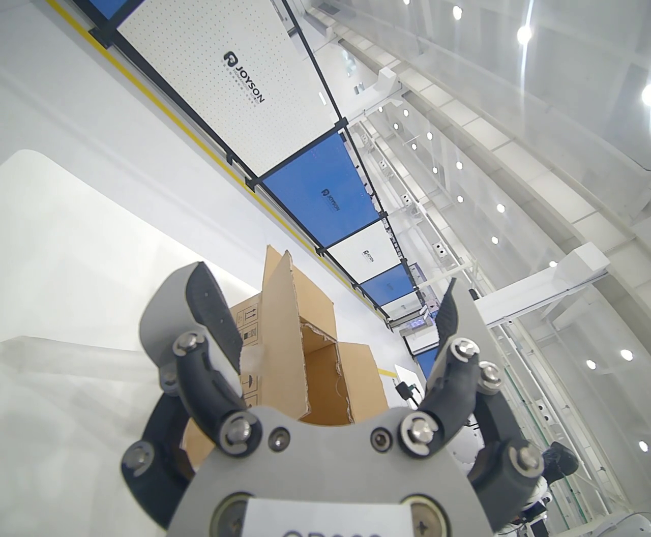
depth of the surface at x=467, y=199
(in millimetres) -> approx. 8332 millimetres
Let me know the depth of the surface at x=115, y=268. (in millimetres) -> approx. 382 millimetres
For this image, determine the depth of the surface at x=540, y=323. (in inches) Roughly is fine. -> approx. 289 inches
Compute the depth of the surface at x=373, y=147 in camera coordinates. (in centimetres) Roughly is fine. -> approx. 867 centimetres
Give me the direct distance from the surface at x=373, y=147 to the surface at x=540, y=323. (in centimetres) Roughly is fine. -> approx. 805 centimetres
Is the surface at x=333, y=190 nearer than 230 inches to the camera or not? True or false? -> true
